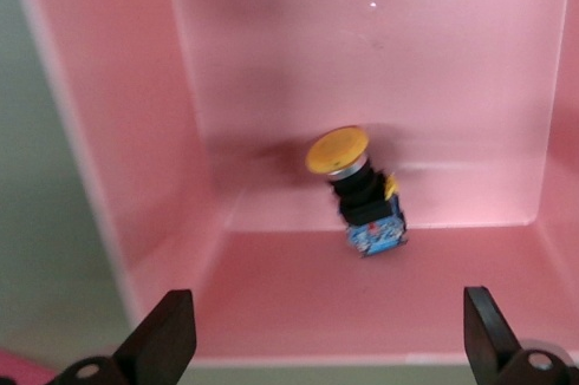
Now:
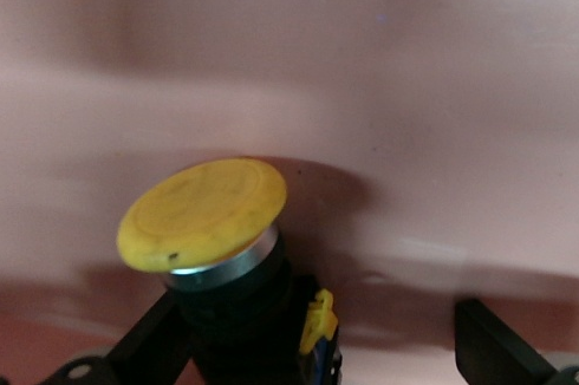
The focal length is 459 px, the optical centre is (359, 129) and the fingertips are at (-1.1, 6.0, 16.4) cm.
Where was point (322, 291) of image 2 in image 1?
[390, 175]
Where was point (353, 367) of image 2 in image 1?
[410, 216]
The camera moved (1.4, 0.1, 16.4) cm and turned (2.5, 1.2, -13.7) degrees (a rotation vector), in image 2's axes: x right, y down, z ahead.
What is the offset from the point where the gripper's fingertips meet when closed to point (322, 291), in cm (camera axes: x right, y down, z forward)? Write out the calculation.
Same point in image 1: (390, 175)
Lens distortion: small
Without the rotation = (390, 175) rotated by (-2.5, -1.2, 13.7) degrees = (366, 200)
Shift in y = 200 - 291 = -91 px
Pixels from centre = 200 - 129 = 71 px
Depth = (focal length * move down - pixels from centre * move ahead) / shift = (459 * 0.1 - 71 * 16.4) / (-91) = (45.9 - 1164.4) / (-91) = -1118.5 / (-91) = 12.3 cm
Right of the camera = (x - centre x) * depth / focal length = (322 - 359) * 12.3 / 459 = -1.0 cm
Down from the camera = (y - centre y) * depth / focal length = (291 - 129) * 12.3 / 459 = 4.3 cm
From the fingertips = (right, down, depth) - fingertips = (-1.0, 4.3, 12.3) - (-1.1, 6.0, 16.4) = (0.1, -1.7, -4.1) cm
If I closed now, would that point be between the fingertips? no
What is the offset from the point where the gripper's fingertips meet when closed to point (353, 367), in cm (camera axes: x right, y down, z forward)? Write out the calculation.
Same point in image 1: (410, 216)
Lens distortion: small
Without the rotation = (410, 216) rotated by (-2.5, -1.2, 13.7) degrees = (376, 245)
Shift in y = 245 - 367 = -122 px
Pixels from centre = 245 - 129 = 116 px
Depth = (focal length * move down - pixels from centre * move ahead) / shift = (459 * 0.1 - 116 * 16.4) / (-122) = (45.9 - 1902.4) / (-122) = -1856.5 / (-122) = 15.2 cm
Right of the camera = (x - centre x) * depth / focal length = (353 - 359) * 15.2 / 459 = -0.2 cm
Down from the camera = (y - centre y) * depth / focal length = (367 - 129) * 15.2 / 459 = 7.9 cm
From the fingertips = (right, down, depth) - fingertips = (-0.2, 7.9, 15.2) - (-1.1, 6.0, 16.4) = (0.9, 1.9, -1.2) cm
If I closed now, would that point be between the fingertips? no
